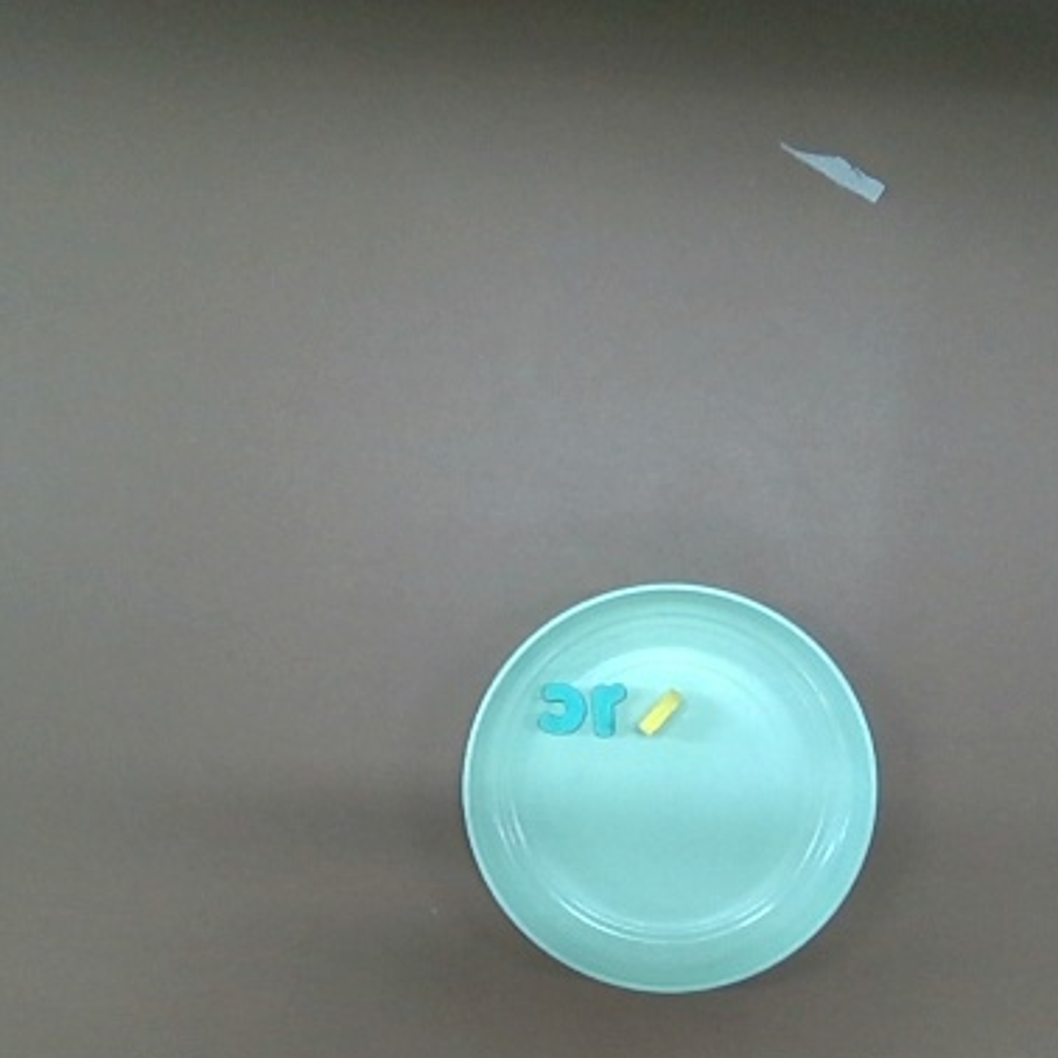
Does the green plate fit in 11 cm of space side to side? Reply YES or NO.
NO
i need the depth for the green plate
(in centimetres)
54
